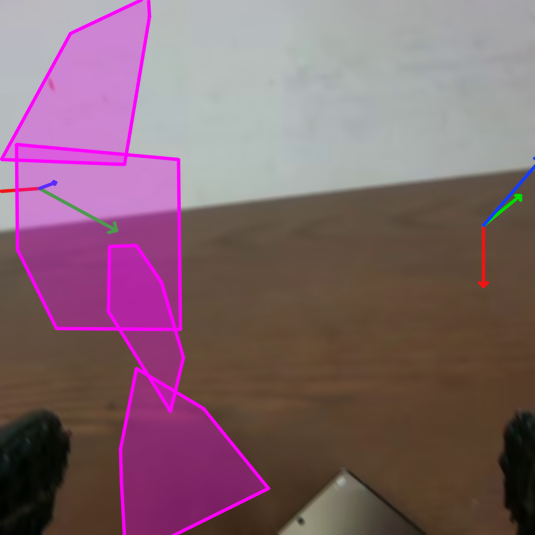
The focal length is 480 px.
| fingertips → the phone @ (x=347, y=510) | 17.5 cm. |
